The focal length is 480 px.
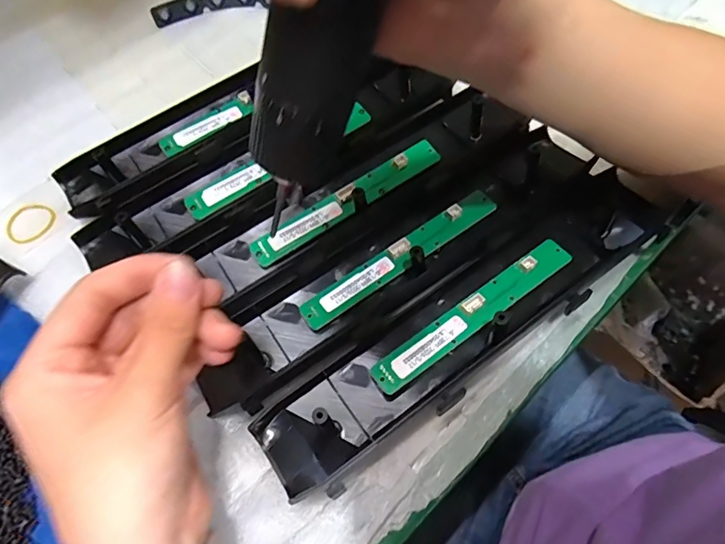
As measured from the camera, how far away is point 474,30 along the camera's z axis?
15.7 centimetres

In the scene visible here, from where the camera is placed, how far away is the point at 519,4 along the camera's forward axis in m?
0.157

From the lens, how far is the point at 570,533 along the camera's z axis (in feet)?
1.091

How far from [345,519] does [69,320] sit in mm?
165

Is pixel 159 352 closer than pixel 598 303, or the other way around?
pixel 159 352

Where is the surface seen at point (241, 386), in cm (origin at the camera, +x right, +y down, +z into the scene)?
(-6.8, 6.4, 26.6)

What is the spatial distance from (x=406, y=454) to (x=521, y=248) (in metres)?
0.143

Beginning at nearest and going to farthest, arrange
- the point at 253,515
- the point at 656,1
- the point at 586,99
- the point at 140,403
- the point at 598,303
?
the point at 140,403, the point at 586,99, the point at 253,515, the point at 598,303, the point at 656,1

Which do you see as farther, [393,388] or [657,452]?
[657,452]

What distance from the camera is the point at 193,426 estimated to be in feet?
0.859

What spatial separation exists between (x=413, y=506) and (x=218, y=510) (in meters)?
0.101

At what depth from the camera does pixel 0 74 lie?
1.157 ft

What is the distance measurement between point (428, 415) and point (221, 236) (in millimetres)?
165

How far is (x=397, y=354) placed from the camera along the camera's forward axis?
0.267 m

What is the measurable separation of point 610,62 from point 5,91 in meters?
0.396

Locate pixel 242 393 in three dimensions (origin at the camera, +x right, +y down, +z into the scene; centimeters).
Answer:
(-6.7, 6.8, 26.5)

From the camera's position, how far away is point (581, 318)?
0.950 feet

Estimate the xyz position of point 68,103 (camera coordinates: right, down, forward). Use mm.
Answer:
(-215, -123, 348)

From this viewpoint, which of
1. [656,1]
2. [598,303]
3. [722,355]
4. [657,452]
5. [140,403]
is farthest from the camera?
[722,355]

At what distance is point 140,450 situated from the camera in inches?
6.50

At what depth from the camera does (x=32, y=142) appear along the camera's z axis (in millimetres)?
336

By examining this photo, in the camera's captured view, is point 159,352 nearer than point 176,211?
Yes

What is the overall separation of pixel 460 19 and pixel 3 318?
0.301 meters
